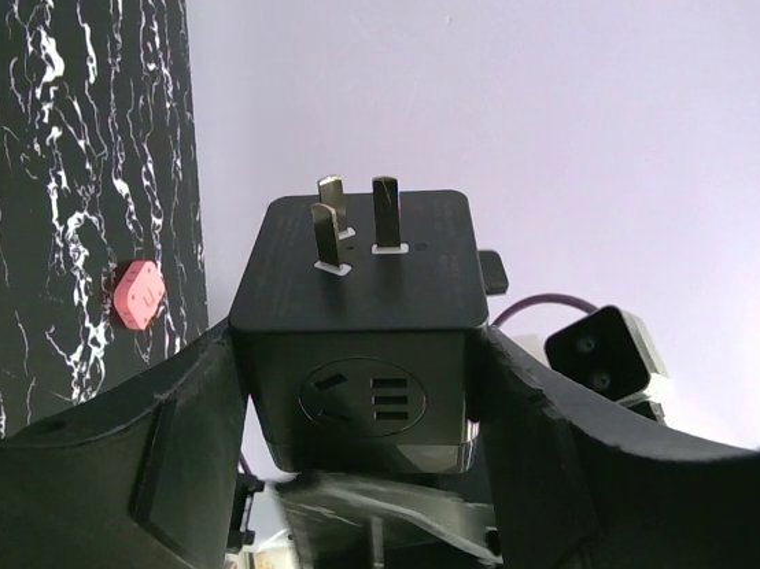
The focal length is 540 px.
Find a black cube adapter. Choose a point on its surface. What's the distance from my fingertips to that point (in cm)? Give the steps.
Where the fingertips would meet: pixel (365, 336), depth ≈ 14.9 cm
Black cube adapter: pixel (360, 316), depth ≈ 12.0 cm
Ahead = object depth - fingertip depth = 12.0 - 14.9 = -2.9 cm
Right of the fingertips ≈ -0.1 cm
Down from the fingertips ≈ -0.8 cm
Total distance = √(ahead² + right² + down²) = √((-2.9)² + (-0.1)² + (-0.8)²) = 3.0 cm
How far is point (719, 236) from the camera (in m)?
0.713
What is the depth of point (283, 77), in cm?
72.6
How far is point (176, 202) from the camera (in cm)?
66.9
